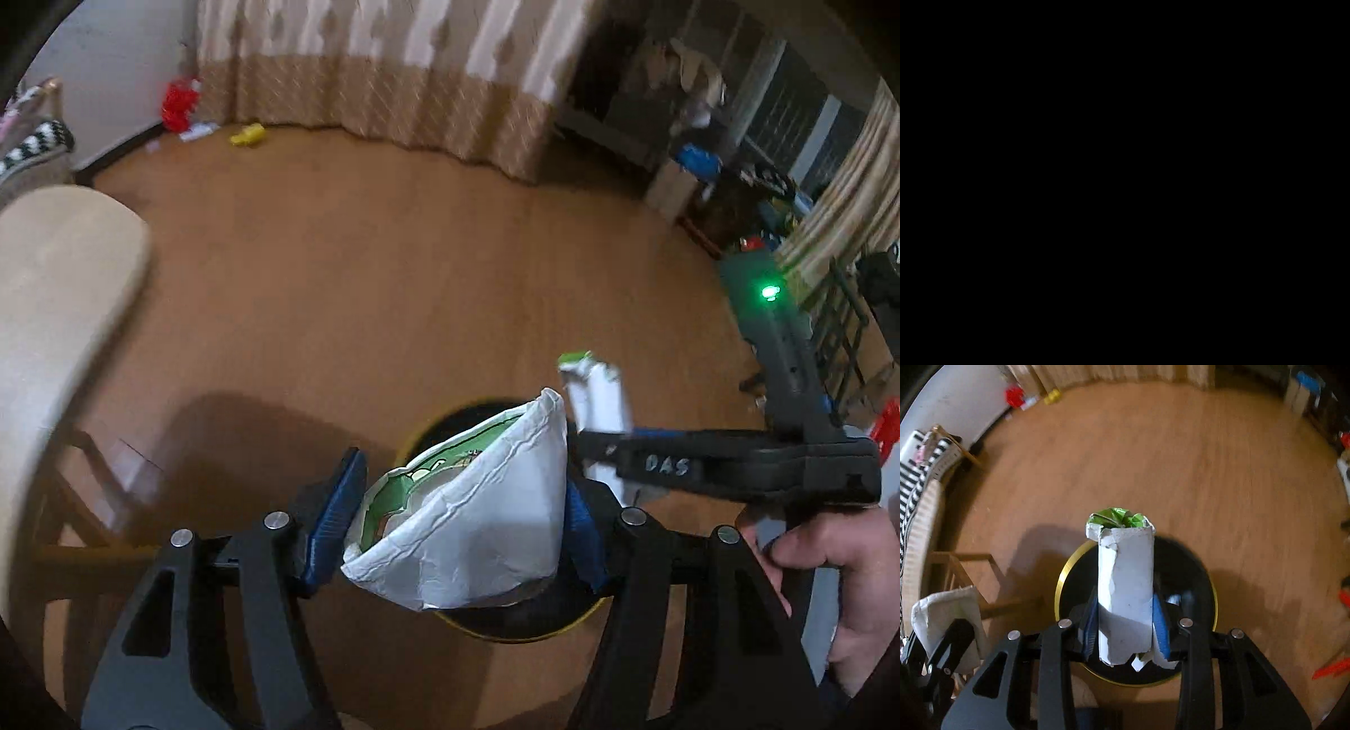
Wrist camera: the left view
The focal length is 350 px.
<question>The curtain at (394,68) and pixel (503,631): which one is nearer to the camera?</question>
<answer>pixel (503,631)</answer>
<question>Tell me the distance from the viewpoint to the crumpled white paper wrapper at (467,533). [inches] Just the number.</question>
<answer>3.1</answer>
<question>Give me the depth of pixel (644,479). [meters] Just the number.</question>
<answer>0.118</answer>
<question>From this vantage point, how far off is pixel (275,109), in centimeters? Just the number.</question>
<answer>119.1</answer>
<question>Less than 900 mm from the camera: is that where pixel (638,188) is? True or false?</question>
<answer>False</answer>
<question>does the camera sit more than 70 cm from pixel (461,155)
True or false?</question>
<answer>True</answer>
